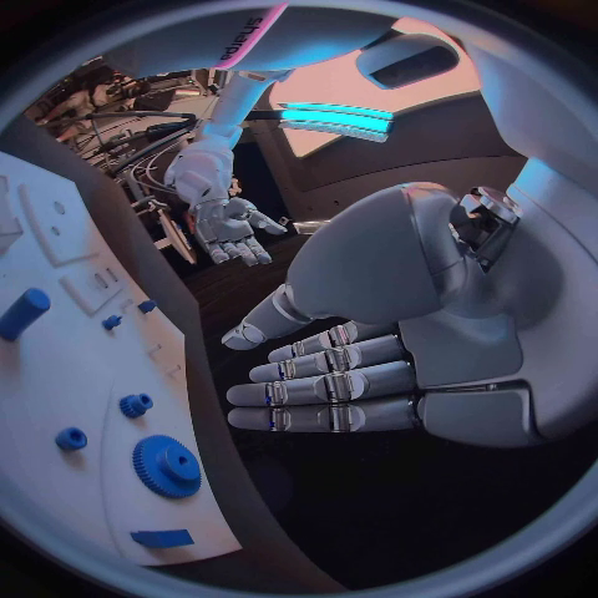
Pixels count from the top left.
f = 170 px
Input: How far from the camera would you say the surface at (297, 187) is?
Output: 2.21m
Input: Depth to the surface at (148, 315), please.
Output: 0.26m
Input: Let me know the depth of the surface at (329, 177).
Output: 1.66m
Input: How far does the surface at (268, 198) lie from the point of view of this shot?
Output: 2.60m
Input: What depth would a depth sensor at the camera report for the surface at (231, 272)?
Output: 2.04m
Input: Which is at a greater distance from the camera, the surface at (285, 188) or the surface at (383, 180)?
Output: The surface at (285, 188)
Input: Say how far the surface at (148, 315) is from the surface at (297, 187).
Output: 2.66m
